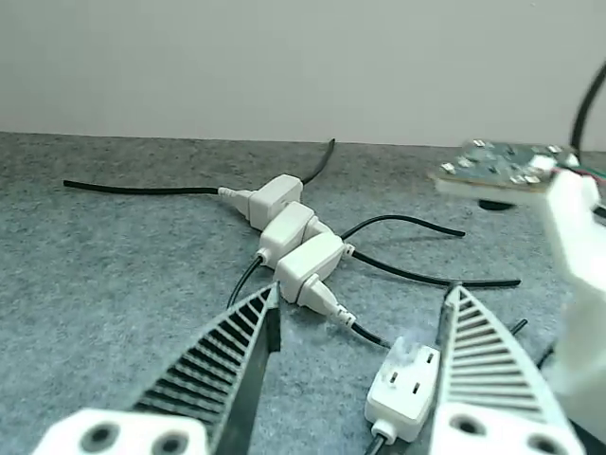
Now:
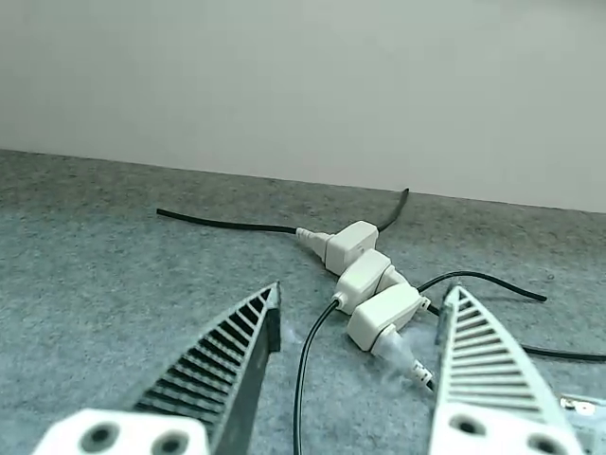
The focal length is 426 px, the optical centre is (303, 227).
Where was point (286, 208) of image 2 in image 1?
[208, 168]
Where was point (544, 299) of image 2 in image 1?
[463, 234]
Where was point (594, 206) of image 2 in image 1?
[511, 141]
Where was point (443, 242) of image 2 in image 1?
[369, 189]
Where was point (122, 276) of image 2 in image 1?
[28, 256]
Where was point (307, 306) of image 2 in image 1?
[232, 266]
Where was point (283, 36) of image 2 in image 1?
out of view
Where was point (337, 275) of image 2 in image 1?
[260, 231]
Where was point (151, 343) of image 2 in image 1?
[63, 323]
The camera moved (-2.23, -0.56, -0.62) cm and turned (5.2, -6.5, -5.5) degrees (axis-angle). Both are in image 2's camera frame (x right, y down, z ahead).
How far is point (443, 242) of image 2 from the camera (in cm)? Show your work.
In image 1: (369, 189)
Lens distortion: small
Corrected for the turn = (369, 189) rotated by (-5.2, 6.5, 5.5) degrees = (421, 236)
Shift in x = 421 - 443 = -22 px
Pixels from centre = 421 - 303 = 118 px
Depth = (focal length * move right - pixels from centre * move ahead) / shift = (426 * (-2.23) - 118 * (-0.62)) / (-22) = (-949.98 - (-73.16)) / (-22) = -876.82 / (-22) = 39.9 cm
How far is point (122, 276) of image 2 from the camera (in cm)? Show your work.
In image 1: (28, 256)
Lens distortion: small
Corrected for the turn = (28, 256) rotated by (-5.2, 6.5, 5.5) degrees = (87, 269)
Shift in x = 87 - 122 = -35 px
Pixels from centre = 87 - 303 = -216 px
Depth = (focal length * move right - pixels from centre * move ahead) / shift = (426 * (-2.23) - (-216) * (-0.62)) / (-35) = (-949.98 - 133.92) / (-35) = -1083.9 / (-35) = 31.0 cm
